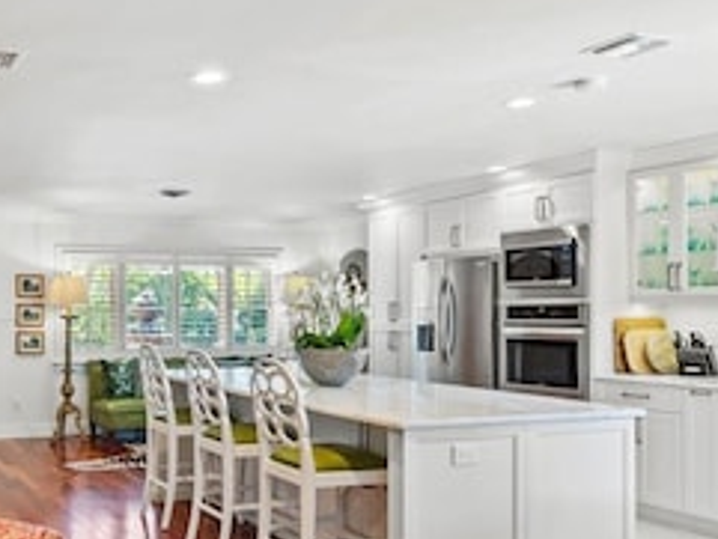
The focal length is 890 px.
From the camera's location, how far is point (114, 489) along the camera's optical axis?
618 centimetres

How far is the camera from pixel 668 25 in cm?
364

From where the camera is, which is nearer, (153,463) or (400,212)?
(153,463)

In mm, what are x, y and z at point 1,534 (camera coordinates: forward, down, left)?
(2944, 954, 1269)

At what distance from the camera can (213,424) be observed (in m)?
4.68

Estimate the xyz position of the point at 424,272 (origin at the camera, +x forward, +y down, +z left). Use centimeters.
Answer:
(778, 4, -47)

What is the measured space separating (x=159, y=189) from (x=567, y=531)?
4621 millimetres

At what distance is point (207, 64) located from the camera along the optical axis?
3707 mm

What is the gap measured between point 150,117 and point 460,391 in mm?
2164

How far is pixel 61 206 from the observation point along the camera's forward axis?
8364 mm

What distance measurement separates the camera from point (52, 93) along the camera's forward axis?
401cm

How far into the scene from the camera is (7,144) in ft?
16.8

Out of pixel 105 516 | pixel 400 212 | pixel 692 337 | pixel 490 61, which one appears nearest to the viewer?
pixel 490 61

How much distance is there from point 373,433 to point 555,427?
32.4 inches

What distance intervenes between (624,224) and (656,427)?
1334 mm

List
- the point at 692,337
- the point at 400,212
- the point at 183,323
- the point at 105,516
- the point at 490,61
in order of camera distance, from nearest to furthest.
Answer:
the point at 490,61, the point at 105,516, the point at 692,337, the point at 400,212, the point at 183,323

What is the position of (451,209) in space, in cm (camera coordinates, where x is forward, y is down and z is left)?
(754, -45, -65)

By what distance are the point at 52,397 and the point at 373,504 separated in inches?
221

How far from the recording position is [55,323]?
8784mm

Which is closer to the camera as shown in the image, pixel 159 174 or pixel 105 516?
pixel 105 516

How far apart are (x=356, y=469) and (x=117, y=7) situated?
2.09m

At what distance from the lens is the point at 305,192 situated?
306 inches

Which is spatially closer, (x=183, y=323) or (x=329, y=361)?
(x=329, y=361)
